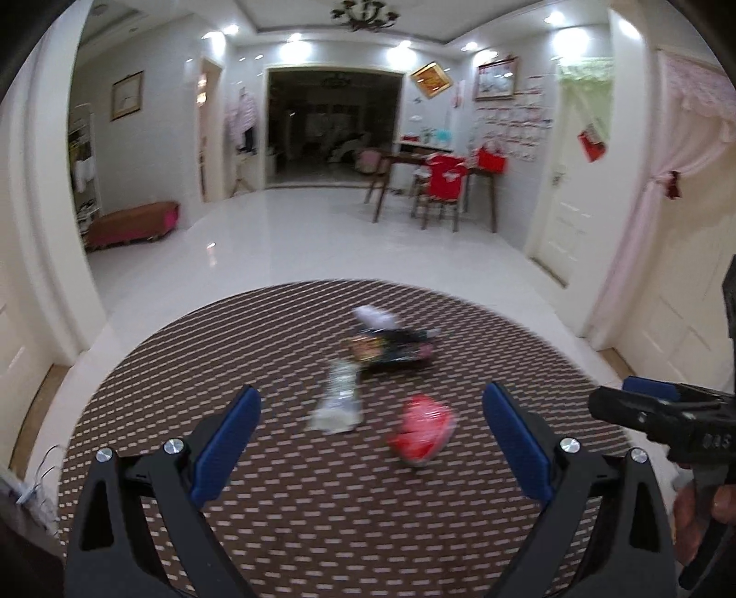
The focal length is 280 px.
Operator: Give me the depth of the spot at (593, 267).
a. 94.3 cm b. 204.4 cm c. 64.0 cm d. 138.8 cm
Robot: d
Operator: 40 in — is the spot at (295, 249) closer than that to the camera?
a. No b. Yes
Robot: a
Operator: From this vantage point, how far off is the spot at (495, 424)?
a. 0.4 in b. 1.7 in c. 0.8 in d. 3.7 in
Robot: d
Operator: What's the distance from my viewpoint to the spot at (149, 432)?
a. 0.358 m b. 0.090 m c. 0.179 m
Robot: c
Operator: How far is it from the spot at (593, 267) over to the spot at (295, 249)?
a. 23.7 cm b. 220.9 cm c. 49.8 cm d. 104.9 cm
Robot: b
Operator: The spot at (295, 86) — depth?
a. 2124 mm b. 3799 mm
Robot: b
